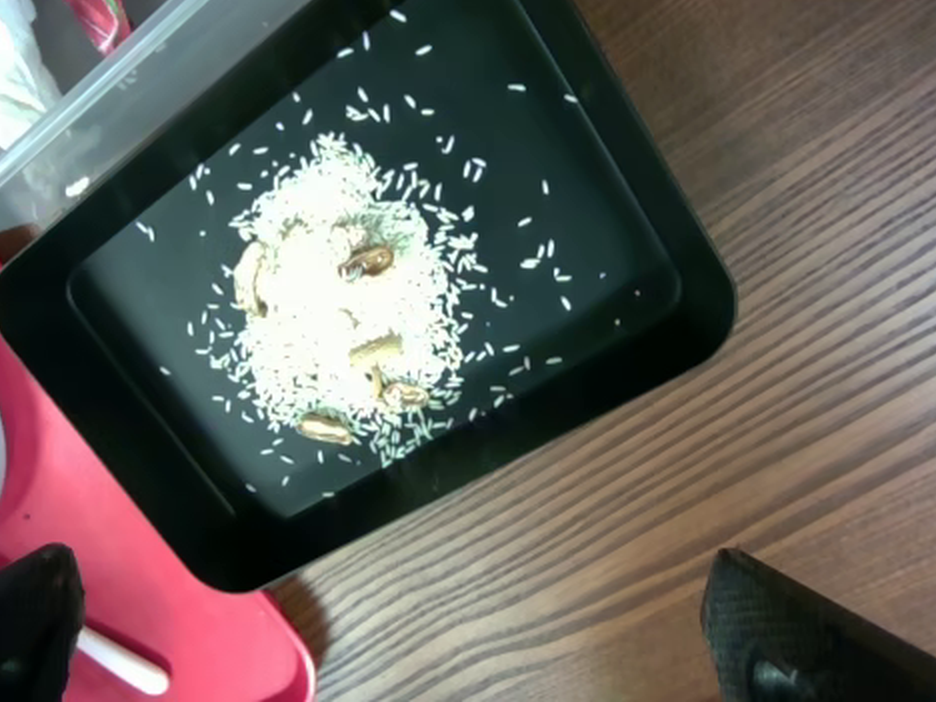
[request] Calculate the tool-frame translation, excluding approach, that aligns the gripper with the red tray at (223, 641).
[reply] 0.098 m to the left, 0.240 m down
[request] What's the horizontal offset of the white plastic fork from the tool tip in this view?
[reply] 0.166 m to the left
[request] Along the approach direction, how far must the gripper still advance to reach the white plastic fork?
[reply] 0.196 m
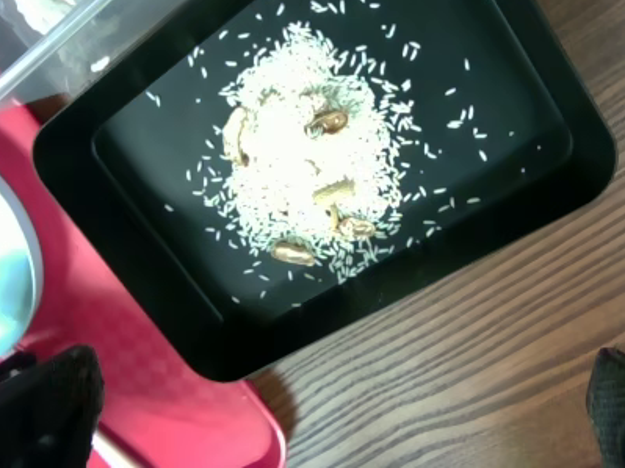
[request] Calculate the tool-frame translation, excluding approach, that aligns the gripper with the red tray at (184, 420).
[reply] 0.121 m to the left, 0.245 m down
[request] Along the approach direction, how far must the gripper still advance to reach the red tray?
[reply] 0.197 m
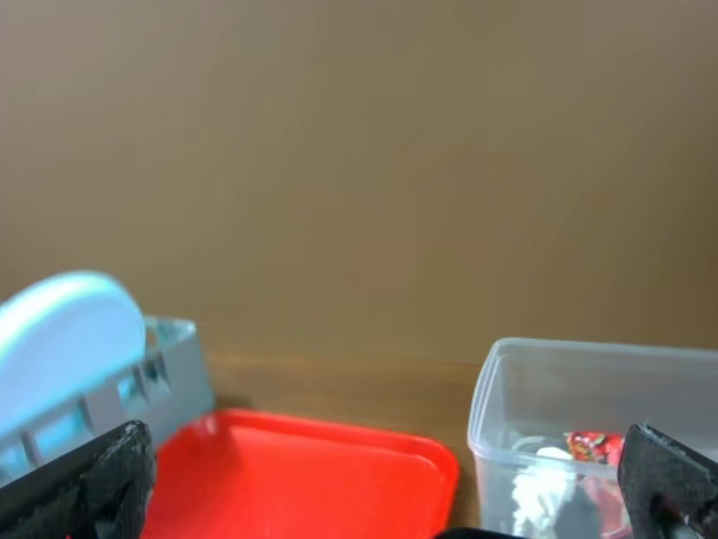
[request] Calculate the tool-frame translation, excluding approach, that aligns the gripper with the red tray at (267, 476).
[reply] 0.115 m to the left, 0.296 m down
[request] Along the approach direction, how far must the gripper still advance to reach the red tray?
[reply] 0.259 m
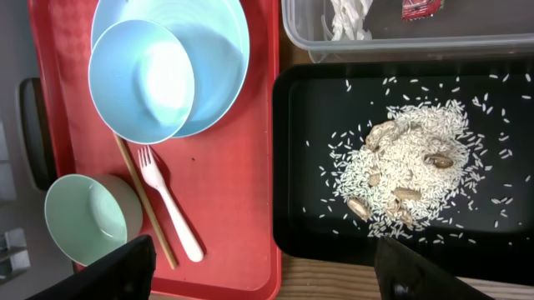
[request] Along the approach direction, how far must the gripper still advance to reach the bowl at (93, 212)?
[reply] 0.223 m
